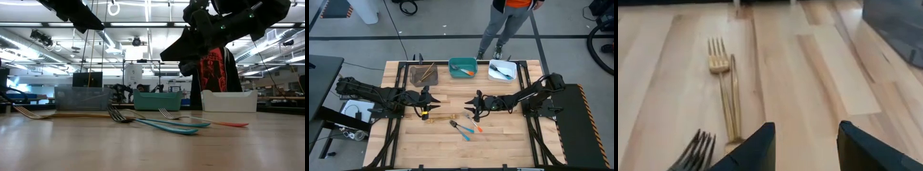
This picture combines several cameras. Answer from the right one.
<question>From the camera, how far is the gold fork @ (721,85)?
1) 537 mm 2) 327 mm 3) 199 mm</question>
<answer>2)</answer>
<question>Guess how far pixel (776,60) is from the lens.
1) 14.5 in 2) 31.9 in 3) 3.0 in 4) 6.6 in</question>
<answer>1)</answer>
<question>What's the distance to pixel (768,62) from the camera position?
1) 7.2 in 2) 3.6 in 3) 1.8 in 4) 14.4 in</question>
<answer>4)</answer>
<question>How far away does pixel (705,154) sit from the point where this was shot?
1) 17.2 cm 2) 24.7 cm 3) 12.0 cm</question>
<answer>2)</answer>
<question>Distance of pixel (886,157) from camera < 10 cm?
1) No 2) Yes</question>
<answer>2)</answer>
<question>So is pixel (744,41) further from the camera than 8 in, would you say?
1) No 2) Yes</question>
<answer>2)</answer>
